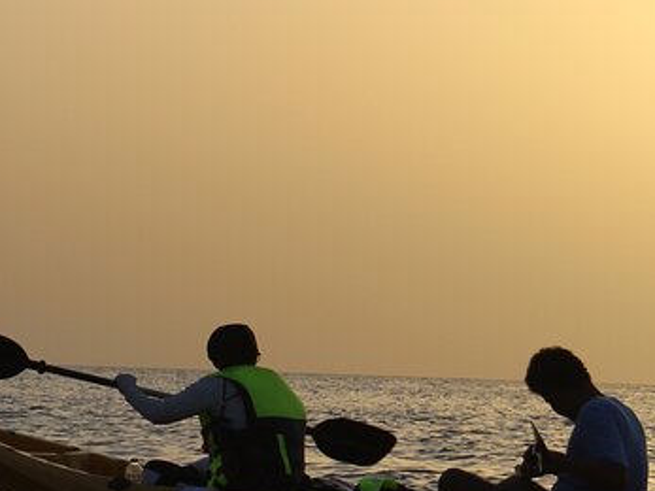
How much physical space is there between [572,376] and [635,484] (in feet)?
4.28

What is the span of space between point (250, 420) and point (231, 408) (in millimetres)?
203

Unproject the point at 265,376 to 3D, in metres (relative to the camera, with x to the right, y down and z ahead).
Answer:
(-0.50, 1.06, 14.55)

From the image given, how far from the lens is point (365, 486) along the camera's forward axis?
592 inches

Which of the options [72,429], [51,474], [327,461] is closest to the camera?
[51,474]

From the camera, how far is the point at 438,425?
51045mm

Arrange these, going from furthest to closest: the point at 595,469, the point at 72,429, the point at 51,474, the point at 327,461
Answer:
the point at 72,429
the point at 327,461
the point at 51,474
the point at 595,469

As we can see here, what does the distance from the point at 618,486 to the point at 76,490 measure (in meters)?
5.28

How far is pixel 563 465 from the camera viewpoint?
1332cm

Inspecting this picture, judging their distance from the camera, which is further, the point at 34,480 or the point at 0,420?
the point at 0,420

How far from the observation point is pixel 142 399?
47.8ft

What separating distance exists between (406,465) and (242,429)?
13.8 metres

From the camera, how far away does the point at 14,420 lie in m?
45.5

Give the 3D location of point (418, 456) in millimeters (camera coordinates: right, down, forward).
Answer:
(1608, 3732, 31855)

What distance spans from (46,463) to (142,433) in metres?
22.7

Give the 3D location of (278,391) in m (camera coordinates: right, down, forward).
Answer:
(-0.40, 1.18, 14.53)

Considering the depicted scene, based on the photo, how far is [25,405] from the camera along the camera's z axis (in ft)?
200

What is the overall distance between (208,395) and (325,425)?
6.52ft

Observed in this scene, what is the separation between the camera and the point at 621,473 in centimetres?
1325

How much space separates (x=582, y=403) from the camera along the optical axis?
13.0 metres

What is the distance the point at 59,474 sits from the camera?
16544mm

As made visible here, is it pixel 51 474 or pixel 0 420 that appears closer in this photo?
pixel 51 474

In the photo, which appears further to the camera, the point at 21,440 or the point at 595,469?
the point at 21,440
